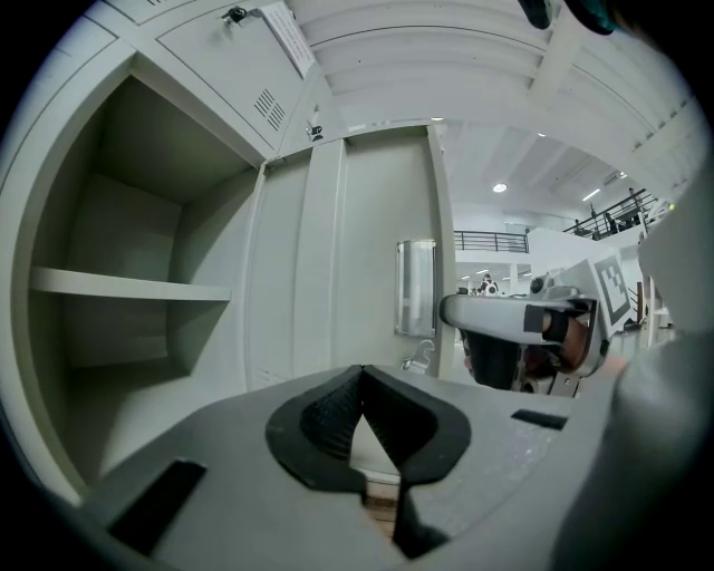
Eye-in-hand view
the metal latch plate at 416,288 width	3.3 cm
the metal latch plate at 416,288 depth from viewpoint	14.4 cm
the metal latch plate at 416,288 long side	8.7 cm
